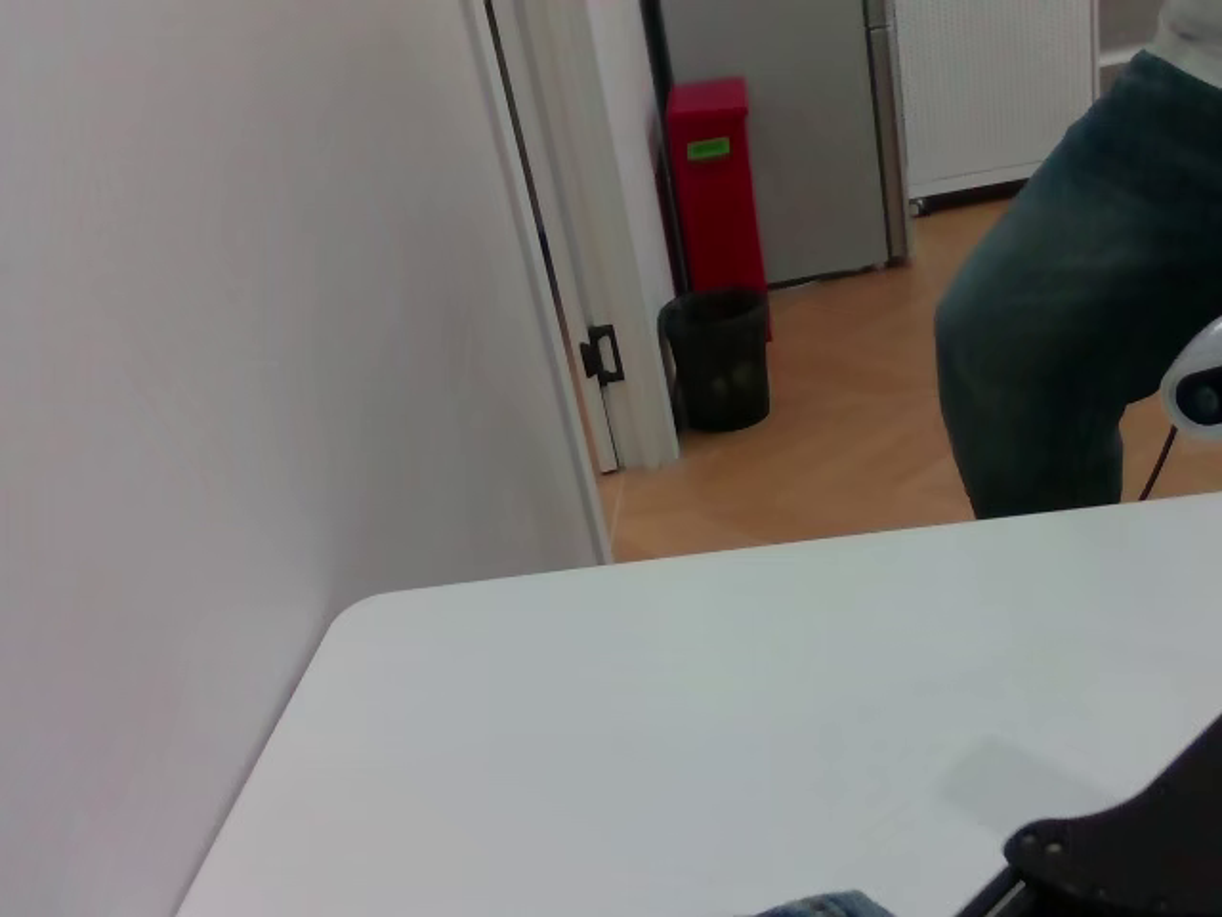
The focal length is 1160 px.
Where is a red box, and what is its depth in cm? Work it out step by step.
Location: (707, 113)
Edge pixels: (676, 191), (750, 183)
Size in pixels = sqrt((750 - 676)**2 + (191 - 183)**2) = 74 px
Physical size ~ 17.5 cm
Depth = focal length * physical size / size in pixels = 1160 * 17.5 / 74 = 274.3 cm
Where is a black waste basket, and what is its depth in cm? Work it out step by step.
Location: (715, 329)
Edge pixels: (713, 291), (716, 431)
Size in pixels = sqrt((716 - 713)**2 + (431 - 291)**2) = 140 px
Physical size ~ 30.8 cm
Depth = focal length * physical size / size in pixels = 1160 * 30.8 / 140 = 255.2 cm
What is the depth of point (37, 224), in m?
0.50
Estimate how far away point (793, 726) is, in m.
0.53
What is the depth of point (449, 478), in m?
0.99
